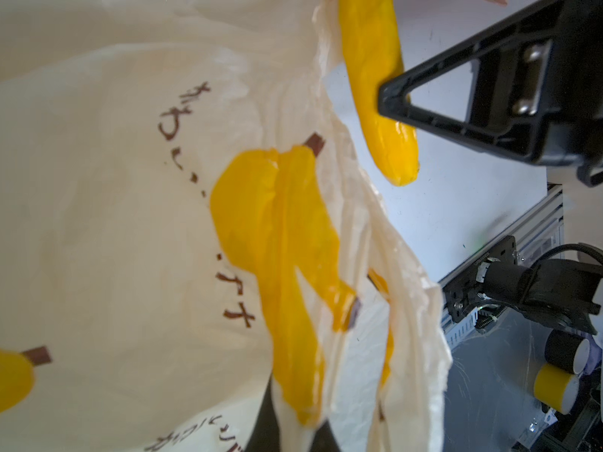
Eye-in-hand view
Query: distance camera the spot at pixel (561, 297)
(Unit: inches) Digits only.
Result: 13.8
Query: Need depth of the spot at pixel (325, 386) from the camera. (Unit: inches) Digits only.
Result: 2.9
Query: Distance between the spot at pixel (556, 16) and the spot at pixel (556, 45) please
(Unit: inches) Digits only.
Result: 0.4
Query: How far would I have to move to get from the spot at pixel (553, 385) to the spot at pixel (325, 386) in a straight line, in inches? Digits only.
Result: 32.7
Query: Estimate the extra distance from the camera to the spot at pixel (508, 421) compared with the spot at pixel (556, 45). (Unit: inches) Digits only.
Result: 18.4
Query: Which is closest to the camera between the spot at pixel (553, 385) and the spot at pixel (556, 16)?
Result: spot at pixel (556, 16)
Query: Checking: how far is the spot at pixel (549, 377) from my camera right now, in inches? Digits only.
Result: 23.8
